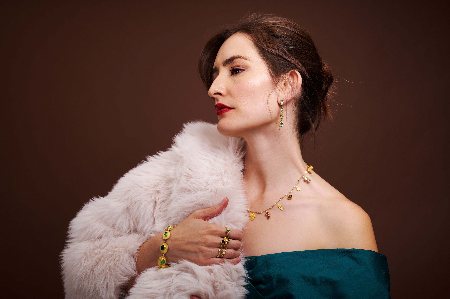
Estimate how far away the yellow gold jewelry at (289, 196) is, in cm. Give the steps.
Endpoints: (250, 219), (313, 168)
Actual size ≈ 15.1 cm
Size in the image = √((313 − 250)² + (219 − 168)²) = 81 px
Focal length ≈ 750 px
Distance = focal length × actual size ÷ size in the image = 750 × 15.1 ÷ 81 = 139.8 cm
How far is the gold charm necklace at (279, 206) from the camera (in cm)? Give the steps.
Endpoints: (249, 219), (313, 168)
Actual size ≈ 15.2 cm
Size in the image = √((313 − 249)² + (219 − 168)²) = 82 px
Distance = focal length × actual size ÷ size in the image = 750 × 15.2 ÷ 82 = 139.0 cm
